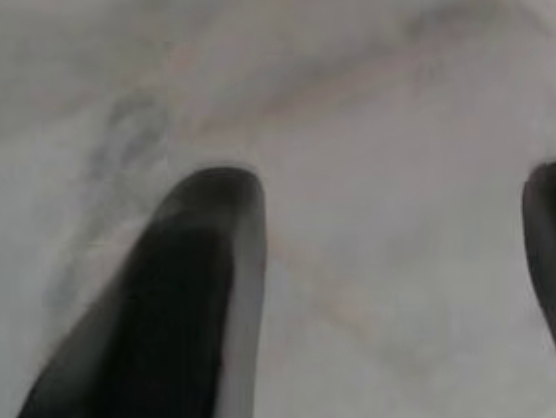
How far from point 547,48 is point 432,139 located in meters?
0.154

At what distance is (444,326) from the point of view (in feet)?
2.325

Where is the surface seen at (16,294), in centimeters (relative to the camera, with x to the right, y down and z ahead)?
(-22.8, 7.3, 71.0)

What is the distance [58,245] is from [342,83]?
29.7cm

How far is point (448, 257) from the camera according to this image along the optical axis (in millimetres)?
719

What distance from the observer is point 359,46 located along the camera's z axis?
760mm

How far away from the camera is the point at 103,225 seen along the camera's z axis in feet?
2.353

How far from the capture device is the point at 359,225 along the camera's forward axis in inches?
28.36

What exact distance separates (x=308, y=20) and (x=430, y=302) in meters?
0.289

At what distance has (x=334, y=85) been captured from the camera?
29.45 inches

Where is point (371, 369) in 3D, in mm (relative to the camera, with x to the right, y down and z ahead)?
(80, 136, 700)

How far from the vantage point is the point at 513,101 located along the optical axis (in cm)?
75.6

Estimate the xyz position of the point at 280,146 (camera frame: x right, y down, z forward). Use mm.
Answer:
(2, -58, 731)

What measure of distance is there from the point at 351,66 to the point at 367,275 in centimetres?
19.8

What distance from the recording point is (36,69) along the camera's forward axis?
29.47 inches

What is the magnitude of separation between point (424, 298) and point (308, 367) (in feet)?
0.387

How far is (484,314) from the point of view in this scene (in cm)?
71.2
